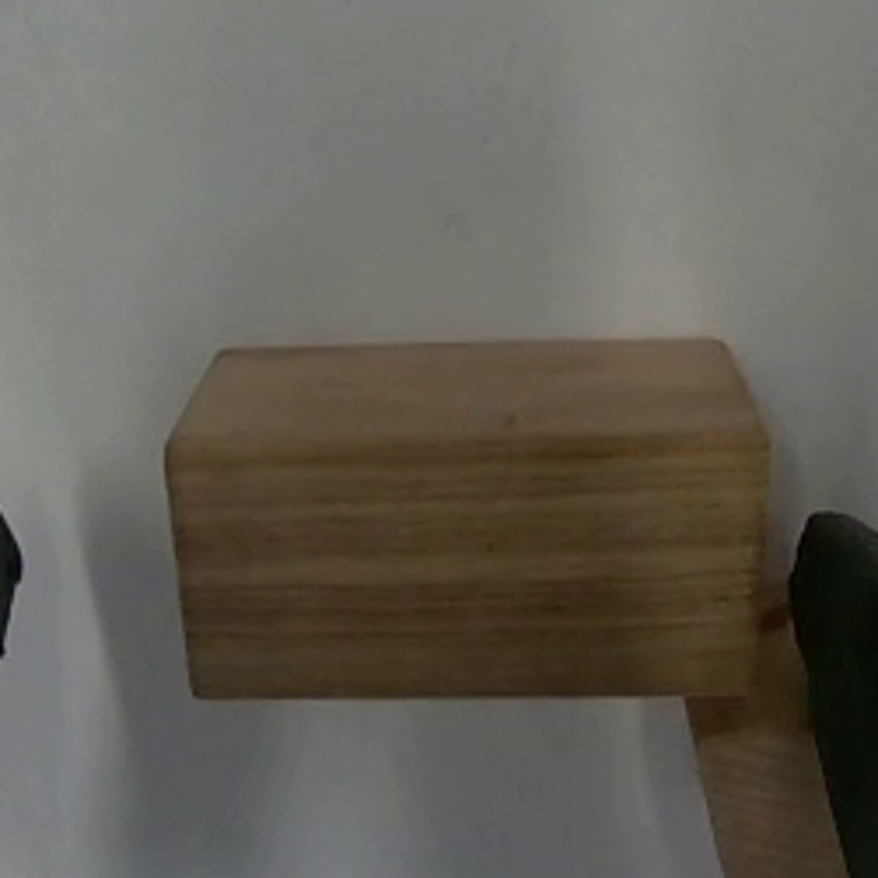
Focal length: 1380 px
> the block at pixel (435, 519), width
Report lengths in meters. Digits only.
0.039
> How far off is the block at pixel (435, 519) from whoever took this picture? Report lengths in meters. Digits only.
0.137
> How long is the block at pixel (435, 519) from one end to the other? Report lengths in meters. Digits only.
0.059
